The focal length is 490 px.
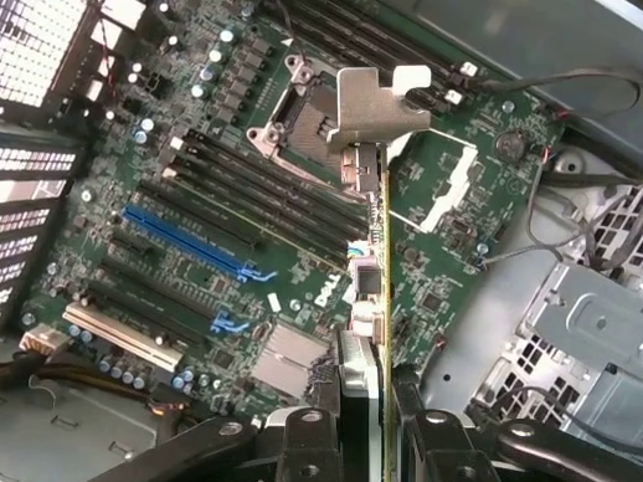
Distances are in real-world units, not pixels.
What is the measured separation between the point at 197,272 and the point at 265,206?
2.68 inches

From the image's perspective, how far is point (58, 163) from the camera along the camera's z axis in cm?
31.3

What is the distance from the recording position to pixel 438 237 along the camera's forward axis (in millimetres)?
350

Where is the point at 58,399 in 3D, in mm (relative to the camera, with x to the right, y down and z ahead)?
(-172, 104, 323)

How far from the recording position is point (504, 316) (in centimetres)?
37.5

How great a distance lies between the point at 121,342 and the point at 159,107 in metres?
0.165

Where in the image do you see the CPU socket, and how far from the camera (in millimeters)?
(293, 112), 335 millimeters

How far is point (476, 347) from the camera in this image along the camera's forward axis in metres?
0.378

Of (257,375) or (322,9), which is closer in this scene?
(322,9)

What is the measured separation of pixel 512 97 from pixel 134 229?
281mm

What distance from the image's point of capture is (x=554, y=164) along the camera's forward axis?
357 millimetres

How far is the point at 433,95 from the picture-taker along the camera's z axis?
331 mm

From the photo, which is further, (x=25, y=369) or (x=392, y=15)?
(x=392, y=15)

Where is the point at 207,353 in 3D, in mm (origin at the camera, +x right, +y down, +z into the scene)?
(-83, 82, 360)

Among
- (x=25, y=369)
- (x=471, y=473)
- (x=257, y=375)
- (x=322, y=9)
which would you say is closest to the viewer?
(x=471, y=473)

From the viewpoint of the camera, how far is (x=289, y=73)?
333 mm

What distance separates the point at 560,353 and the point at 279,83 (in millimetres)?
264

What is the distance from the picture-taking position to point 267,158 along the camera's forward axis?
340 mm

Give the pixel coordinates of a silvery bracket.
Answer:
[376,109]
